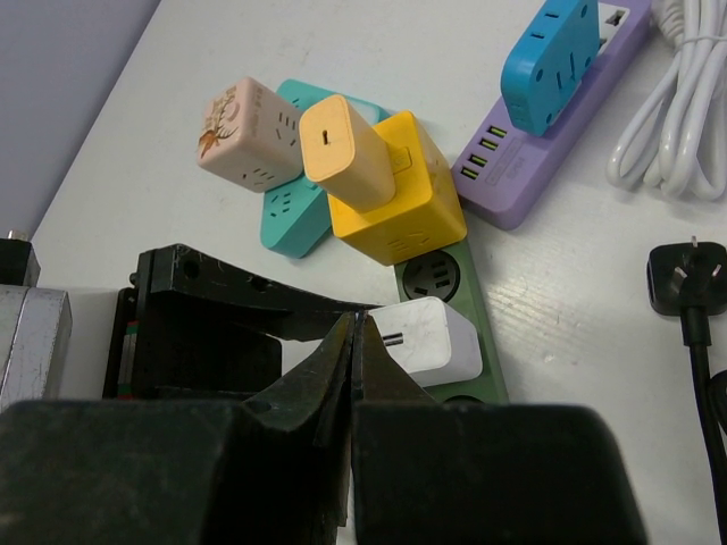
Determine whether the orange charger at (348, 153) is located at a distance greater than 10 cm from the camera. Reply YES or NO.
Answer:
YES
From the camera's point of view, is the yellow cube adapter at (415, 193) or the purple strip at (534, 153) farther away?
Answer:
the purple strip
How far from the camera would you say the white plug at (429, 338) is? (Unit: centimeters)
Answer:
19.0 cm
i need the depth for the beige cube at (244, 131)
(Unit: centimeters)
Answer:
29.0 cm
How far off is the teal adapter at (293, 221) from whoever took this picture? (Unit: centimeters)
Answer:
32.8 cm
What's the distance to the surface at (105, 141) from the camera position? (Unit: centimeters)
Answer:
54.9 cm
